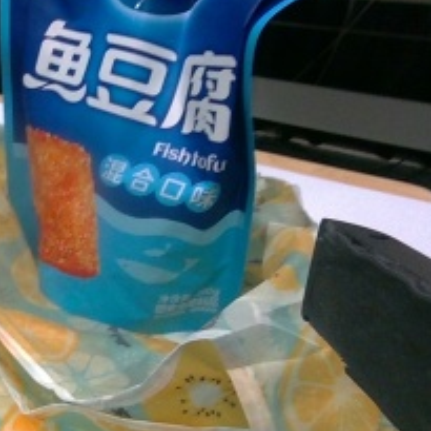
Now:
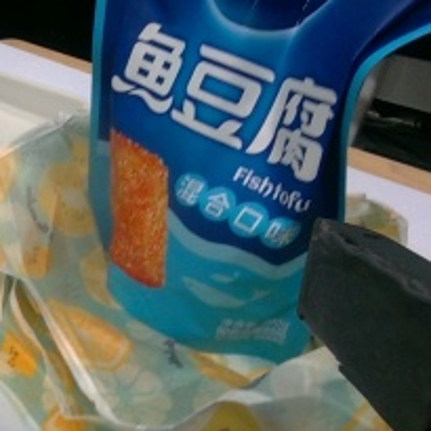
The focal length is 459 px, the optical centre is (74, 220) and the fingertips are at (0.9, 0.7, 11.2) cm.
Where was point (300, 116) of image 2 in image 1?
[205, 85]
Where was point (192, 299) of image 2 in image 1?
[128, 280]
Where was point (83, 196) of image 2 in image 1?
[5, 200]
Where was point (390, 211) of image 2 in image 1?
[282, 181]
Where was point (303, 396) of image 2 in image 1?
[256, 325]
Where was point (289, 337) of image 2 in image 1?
[221, 303]
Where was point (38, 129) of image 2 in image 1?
out of view
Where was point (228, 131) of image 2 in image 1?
[142, 110]
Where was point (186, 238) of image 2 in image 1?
[116, 219]
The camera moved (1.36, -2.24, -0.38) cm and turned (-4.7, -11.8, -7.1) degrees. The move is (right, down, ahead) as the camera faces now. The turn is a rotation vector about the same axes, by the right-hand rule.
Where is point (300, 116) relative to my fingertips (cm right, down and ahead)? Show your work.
Same point in image 1: (205, 85)
Lens distortion: small
Without the rotation = (205, 85) rotated by (4.7, 11.8, 7.1) degrees = (342, 54)
Shift in y = 54 - 116 = -62 px
Pixels from centre = 54 - 220 = -166 px
Depth = (focal length * move down - pixels from centre * move ahead) / shift = (459 * (-2.24) - (-166) * (-0.38)) / (-62) = (-1028.16 - 63.08) / (-62) = -1091.24 / (-62) = 17.6 cm
Right of the camera = (x - centre x) * depth / focal length = (300 - 74) * 17.6 / 459 = 8.7 cm
Down from the camera = (y - centre y) * depth / focal length = (116 - 220) * 17.6 / 459 = -4.0 cm
Offset = (right, down, depth) - fingertips = (8.7, -4.0, 17.6) - (0.9, 0.7, 11.2) = (7.8, -4.7, 6.4) cm
Is that point where the fingertips would close? no
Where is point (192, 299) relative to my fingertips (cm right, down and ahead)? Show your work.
Same point in image 1: (128, 280)
Lens distortion: small
Without the rotation = (128, 280) rotated by (4.7, 11.8, 7.1) degrees = (221, 256)
Shift in y = 256 - 299 = -43 px
Pixels from centre = 256 - 220 = 36 px
Depth = (focal length * move down - pixels from centre * move ahead) / shift = (459 * (-2.24) - 36 * (-0.38)) / (-43) = (-1028.16 - (-13.68)) / (-43) = -1014.48 / (-43) = 23.6 cm
Right of the camera = (x - centre x) * depth / focal length = (192 - 74) * 23.6 / 459 = 6.1 cm
Down from the camera = (y - centre y) * depth / focal length = (299 - 220) * 23.6 / 459 = 4.1 cm
Offset = (right, down, depth) - fingertips = (6.1, 4.1, 23.6) - (0.9, 0.7, 11.2) = (5.2, 3.4, 12.4) cm
Is that point where the fingertips would close? no
